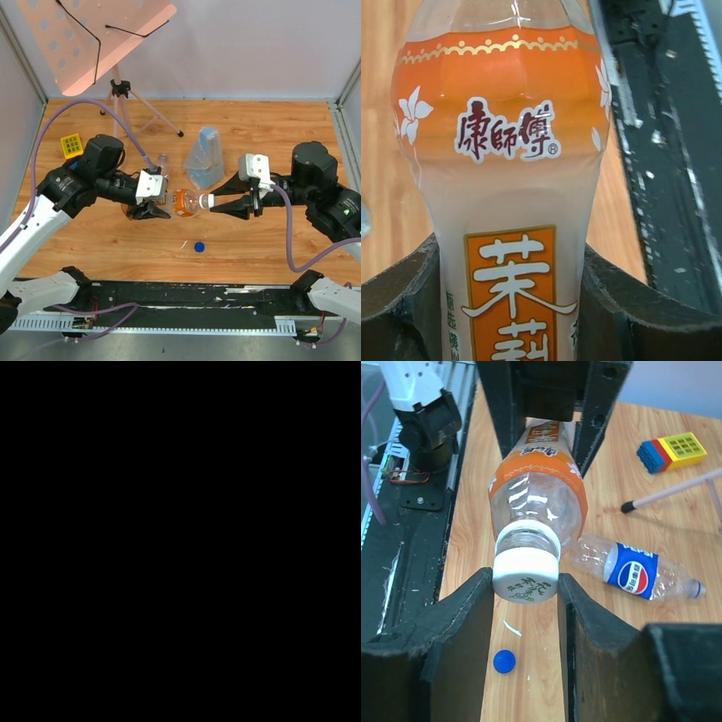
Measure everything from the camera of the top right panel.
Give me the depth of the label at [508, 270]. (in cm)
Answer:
About 9.0 cm.
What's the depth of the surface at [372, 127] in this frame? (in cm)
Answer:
46.5 cm from the camera.
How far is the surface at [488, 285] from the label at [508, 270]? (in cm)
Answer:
About 0.6 cm, straight-line.
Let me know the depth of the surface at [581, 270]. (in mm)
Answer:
Roughly 98 mm from the viewpoint.
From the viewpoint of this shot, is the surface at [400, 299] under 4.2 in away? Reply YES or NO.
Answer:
YES
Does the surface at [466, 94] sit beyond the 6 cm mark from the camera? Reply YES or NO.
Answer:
YES
